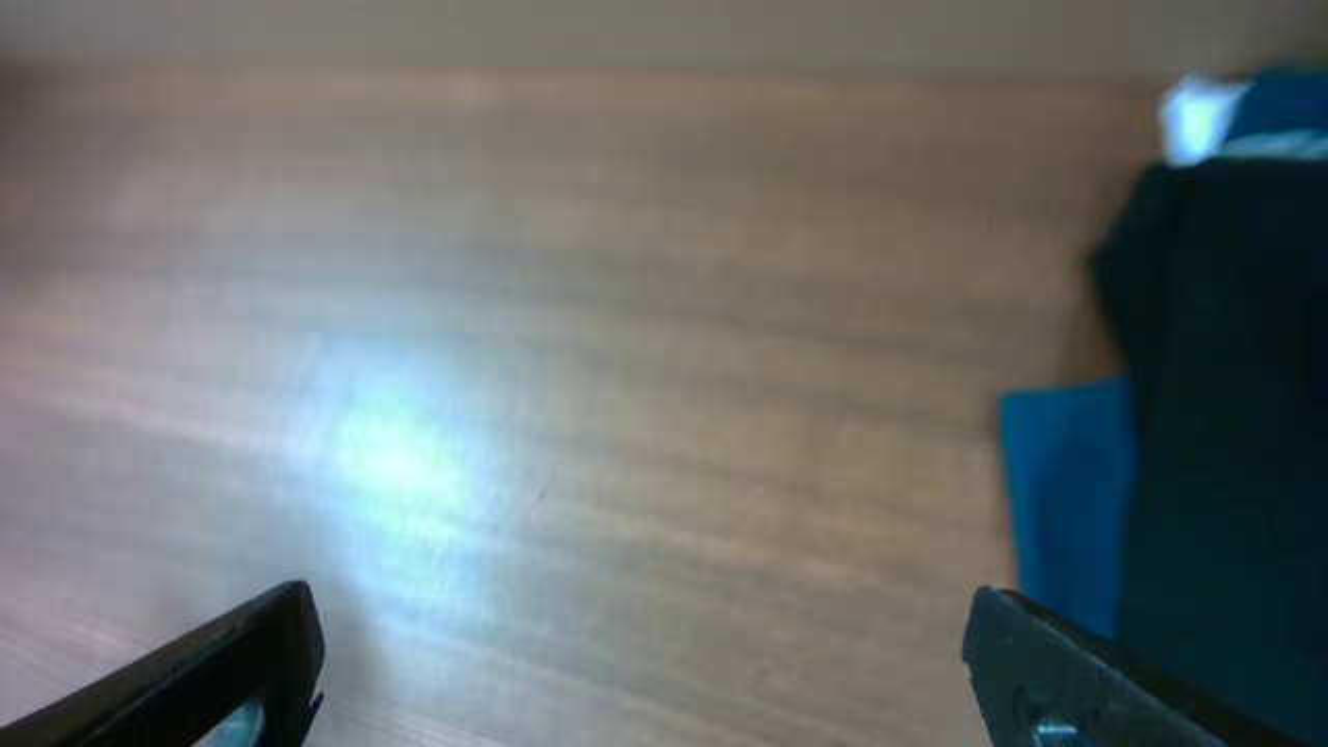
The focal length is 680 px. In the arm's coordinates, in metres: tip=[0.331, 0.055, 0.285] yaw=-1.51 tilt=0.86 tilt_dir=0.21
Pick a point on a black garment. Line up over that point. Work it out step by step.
Black garment: pixel (1210, 262)
Going straight down, the gripper lands at: (750, 658)
Gap right in the image ≈ 0.268 m
Gap up in the image ≈ 0.206 m
Image right, in the arm's axes = (cos(yaw), sin(yaw)) = (cos(-1.51), sin(-1.51)) = (0.061, -0.998)
Image up, in the arm's axes = (-sin(yaw), cos(yaw)) = (0.998, 0.061)
Move = gap right × image right + gap up × image up = 0.268 × (0.061, -0.998) + 0.206 × (0.998, 0.061) = (0.222, -0.255) m
Target = tip + move = (0.331, 0.055) + (0.222, -0.255) = (0.553, -0.200) m
Distance to move = √(0.222² + (-0.255)²) = 0.338 m
Lined up to begin with (within 0.02 m)? 0.338 ≥ 0.02, so no
